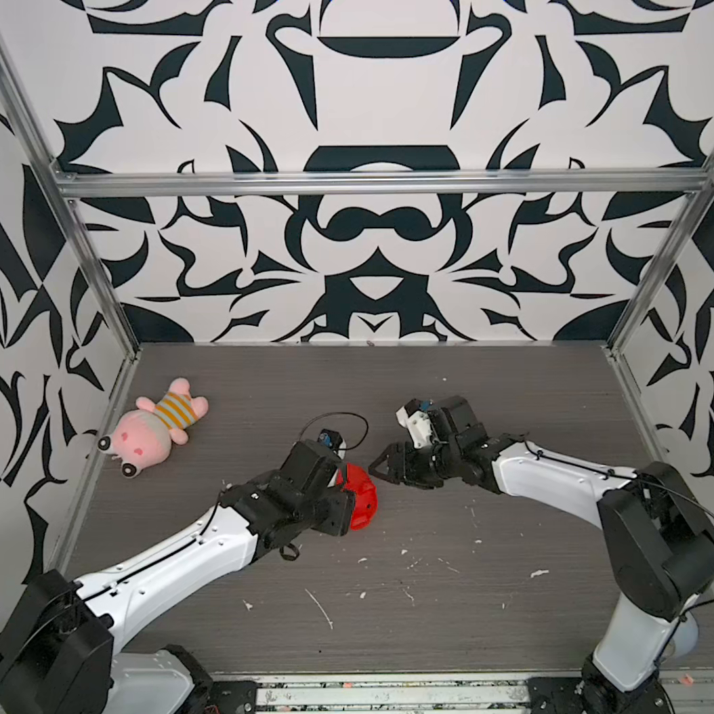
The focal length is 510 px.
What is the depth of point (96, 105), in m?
0.86
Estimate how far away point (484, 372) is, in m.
1.23
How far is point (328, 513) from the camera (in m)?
0.74
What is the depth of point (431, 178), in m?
0.97
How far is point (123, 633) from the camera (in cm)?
44.2
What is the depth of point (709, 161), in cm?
92.7
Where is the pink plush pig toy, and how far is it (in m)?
(145, 435), 0.977 m
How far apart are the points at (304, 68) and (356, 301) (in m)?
0.48
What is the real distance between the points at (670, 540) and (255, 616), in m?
0.62
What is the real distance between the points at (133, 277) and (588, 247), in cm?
98.2
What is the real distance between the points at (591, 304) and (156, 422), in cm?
99.7
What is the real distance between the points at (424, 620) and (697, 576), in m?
0.45
